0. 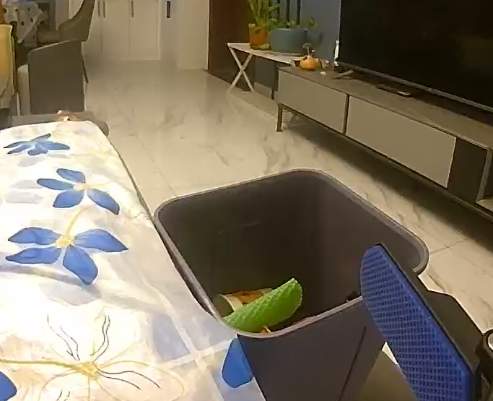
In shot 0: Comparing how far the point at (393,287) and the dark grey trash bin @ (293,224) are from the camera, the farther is the dark grey trash bin @ (293,224).
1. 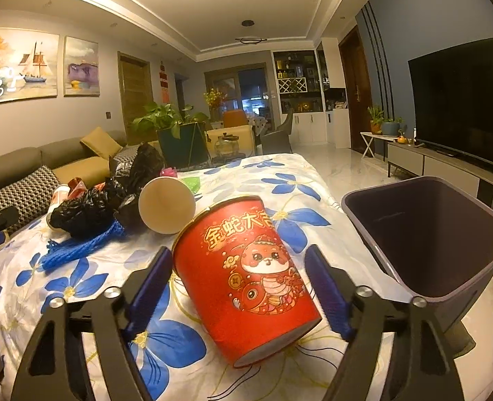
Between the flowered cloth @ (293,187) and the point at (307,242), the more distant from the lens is the flowered cloth @ (293,187).
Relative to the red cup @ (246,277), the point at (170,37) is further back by 2.8 m.
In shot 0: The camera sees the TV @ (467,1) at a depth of 1.5 m.
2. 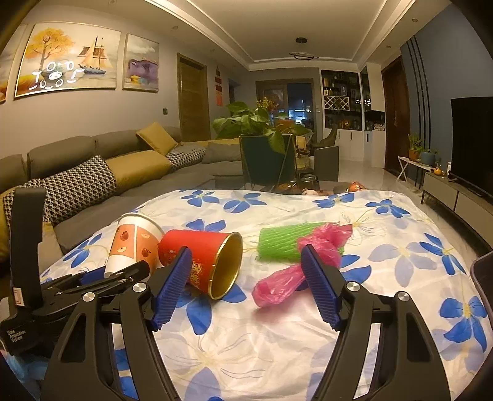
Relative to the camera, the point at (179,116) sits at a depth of 2.6 m.
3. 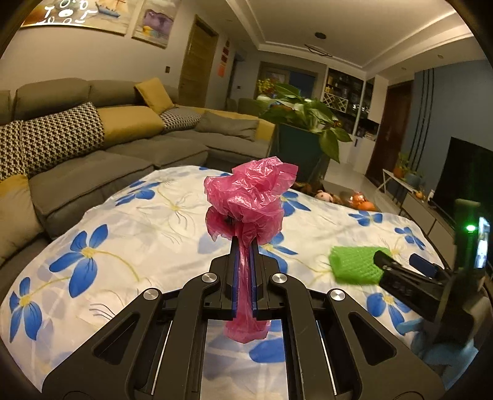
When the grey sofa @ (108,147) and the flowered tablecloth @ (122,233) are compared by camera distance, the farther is the grey sofa.
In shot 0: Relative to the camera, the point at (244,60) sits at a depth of 3.5 m.
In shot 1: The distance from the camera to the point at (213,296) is 0.1 m.
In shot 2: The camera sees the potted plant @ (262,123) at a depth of 0.5 m.
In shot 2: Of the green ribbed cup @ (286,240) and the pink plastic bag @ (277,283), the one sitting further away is the green ribbed cup.
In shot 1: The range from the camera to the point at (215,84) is 4.6 m.
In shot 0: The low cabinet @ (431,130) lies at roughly 1.6 m from the camera.
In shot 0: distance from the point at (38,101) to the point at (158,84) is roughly 1.9 m
